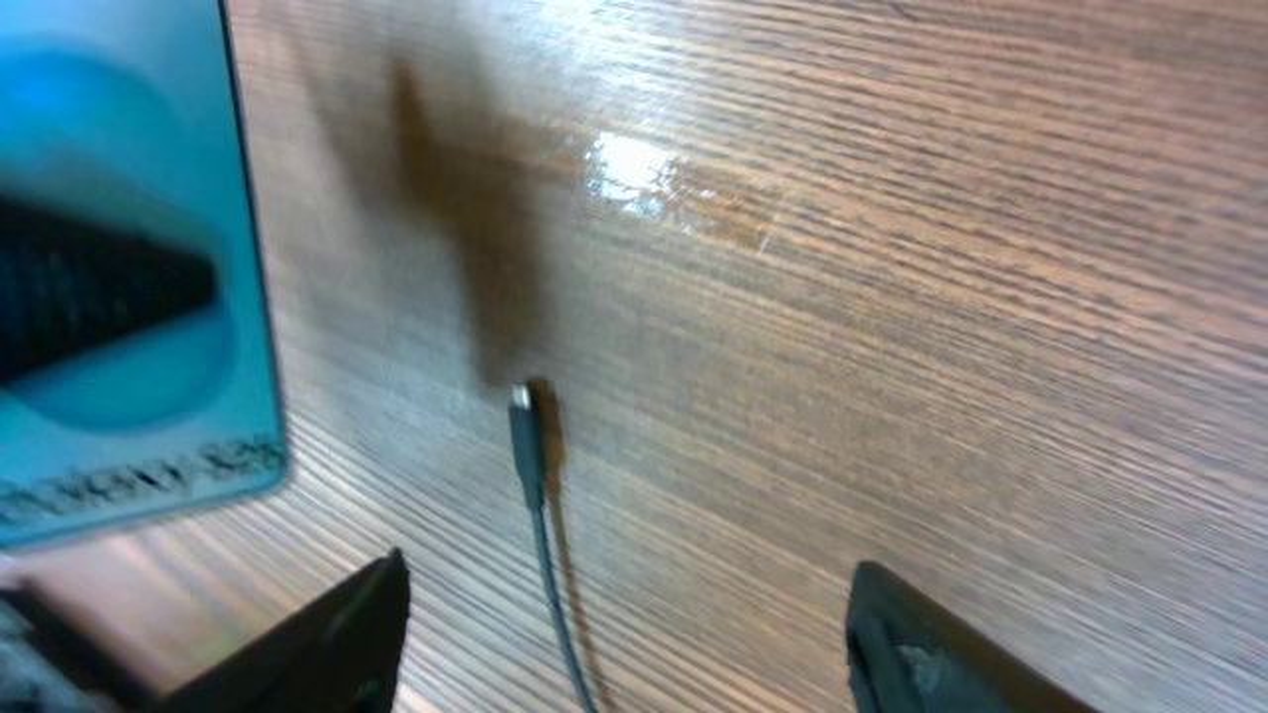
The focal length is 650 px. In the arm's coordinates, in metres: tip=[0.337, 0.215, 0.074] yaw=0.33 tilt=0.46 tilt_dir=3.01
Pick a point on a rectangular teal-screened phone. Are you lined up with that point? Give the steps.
Rectangular teal-screened phone: pixel (143, 432)
Where the gripper would land: (760, 417)
Offset right in the image: about -0.131 m
Offset up in the image: about 0.000 m
Image right, in the arm's axes = (cos(yaw), sin(yaw)) = (cos(0.33), sin(0.33)) = (0.946, 0.324)
Image up, in the arm's axes = (-sin(yaw), cos(yaw)) = (-0.324, 0.946)
Move = offset right * image right + offset up * image up = -0.131 * (0.946, 0.324) + 0.000 * (-0.324, 0.946) = (-0.124, -0.042) m
Goal = tip + move = (0.337, 0.215) + (-0.124, -0.042) = (0.213, 0.173) m
Distance to move = sqrt((-0.124)^2 + (-0.042)^2) = 0.131 m
Lined up (within 0.02 m)? 0.131 >= 0.02, so no
